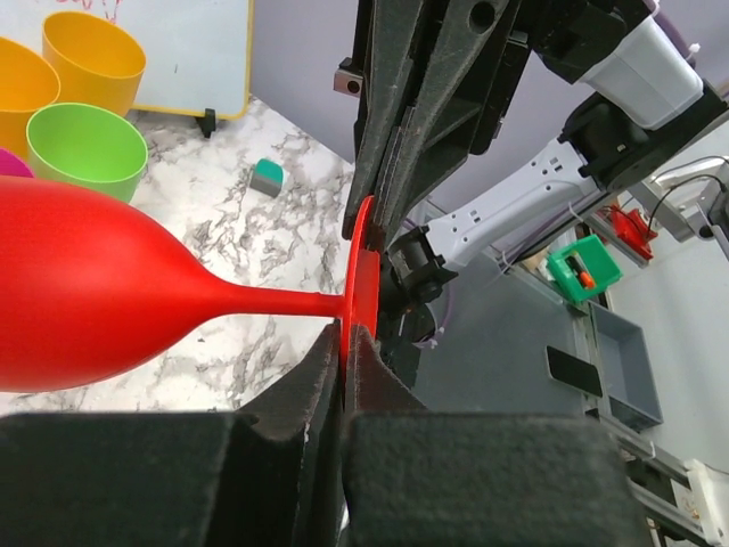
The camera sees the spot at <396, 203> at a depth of 147 mm.
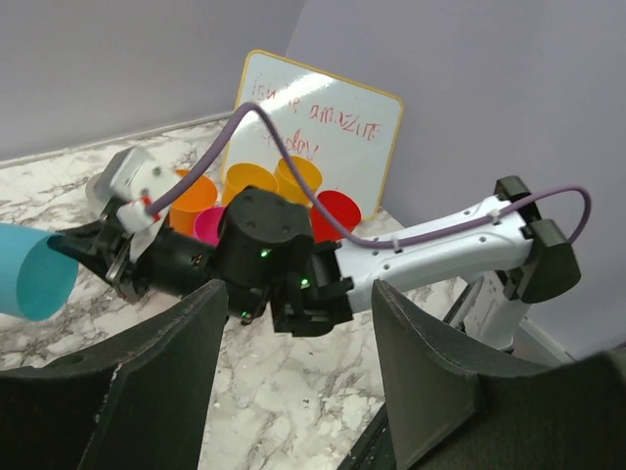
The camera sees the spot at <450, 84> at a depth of 810 mm.
